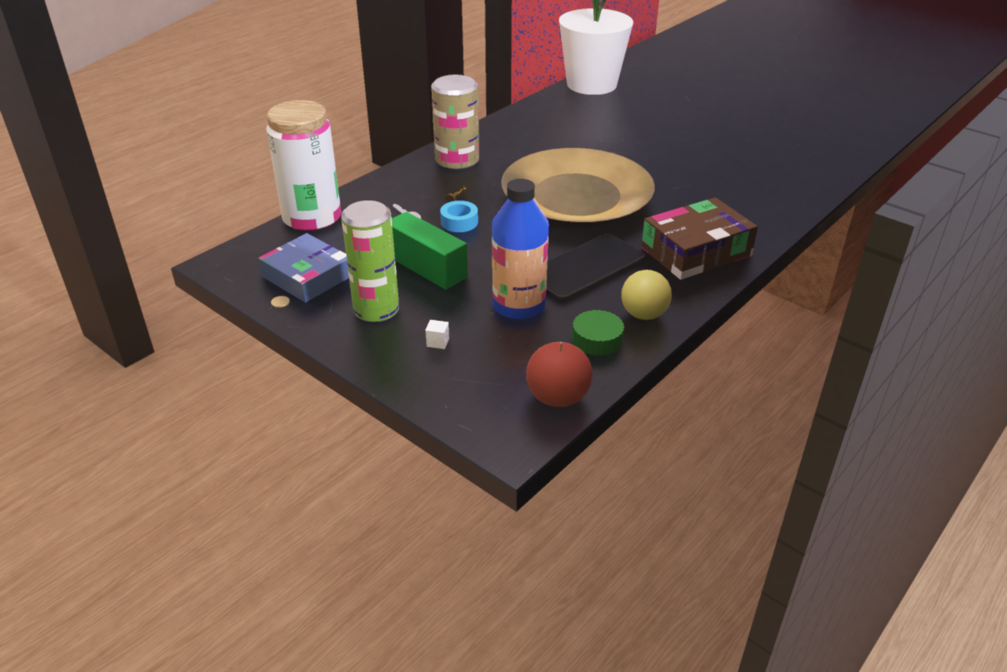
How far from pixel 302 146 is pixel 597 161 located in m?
0.439

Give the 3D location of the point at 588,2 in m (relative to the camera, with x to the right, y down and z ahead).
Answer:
(0.231, -0.902, 2.401)

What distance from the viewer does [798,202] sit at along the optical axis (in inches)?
48.75

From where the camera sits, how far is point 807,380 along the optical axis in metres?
2.293

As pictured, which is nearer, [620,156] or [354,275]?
[354,275]

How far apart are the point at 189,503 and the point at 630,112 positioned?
1270 mm

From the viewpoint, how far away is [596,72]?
1498mm

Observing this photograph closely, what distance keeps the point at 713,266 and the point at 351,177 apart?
2247 millimetres

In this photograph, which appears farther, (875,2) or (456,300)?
(875,2)

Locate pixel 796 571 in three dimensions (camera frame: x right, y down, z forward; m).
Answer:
(0.201, 0.161, 0.608)

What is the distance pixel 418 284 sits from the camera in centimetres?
108.0

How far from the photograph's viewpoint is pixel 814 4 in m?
1.907

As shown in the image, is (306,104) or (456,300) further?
(306,104)

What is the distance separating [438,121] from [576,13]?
1.354 ft

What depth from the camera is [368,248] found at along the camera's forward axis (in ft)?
3.127

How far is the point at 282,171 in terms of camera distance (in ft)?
3.680

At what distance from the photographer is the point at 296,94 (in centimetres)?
371.6

